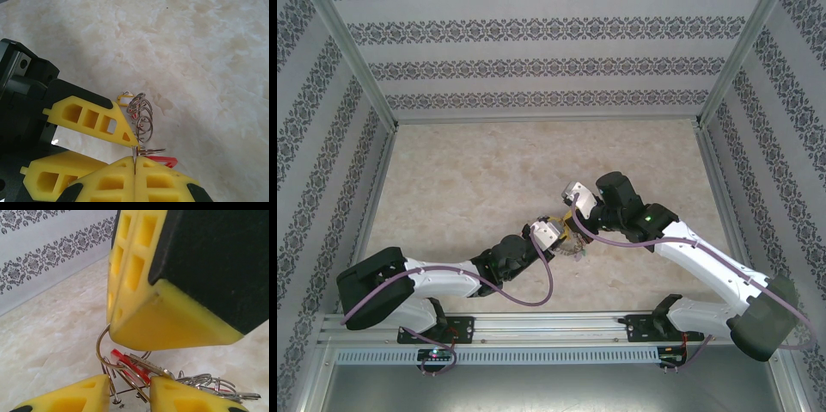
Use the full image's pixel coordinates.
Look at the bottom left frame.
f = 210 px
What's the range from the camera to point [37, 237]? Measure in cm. Close to 57.3 cm.
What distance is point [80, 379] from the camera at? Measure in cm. 31.1 cm.
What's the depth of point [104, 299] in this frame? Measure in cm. Maybe 48.5 cm.
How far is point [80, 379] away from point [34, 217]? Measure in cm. Estimated: 47.4 cm.
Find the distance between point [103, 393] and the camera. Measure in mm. 78 mm, roughly.
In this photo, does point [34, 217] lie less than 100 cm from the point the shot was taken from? yes
